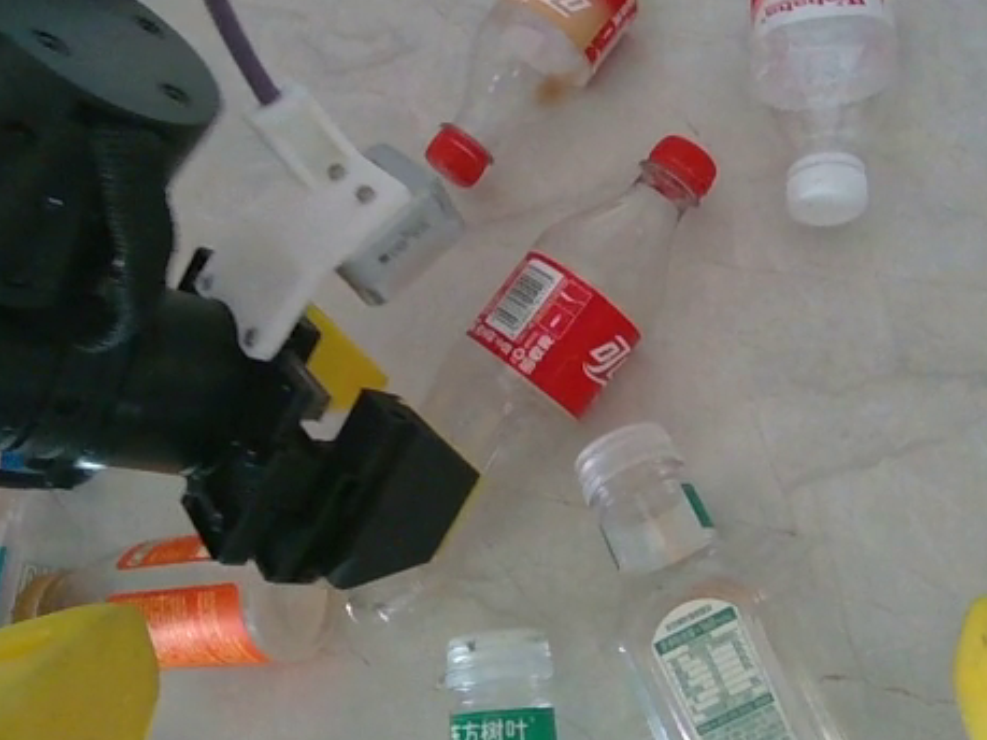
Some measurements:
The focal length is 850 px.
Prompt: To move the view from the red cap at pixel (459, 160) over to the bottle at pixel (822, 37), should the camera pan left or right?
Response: Right

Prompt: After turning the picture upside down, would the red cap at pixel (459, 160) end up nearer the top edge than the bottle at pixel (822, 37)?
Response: Yes

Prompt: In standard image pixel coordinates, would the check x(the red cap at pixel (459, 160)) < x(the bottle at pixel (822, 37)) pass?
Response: Yes

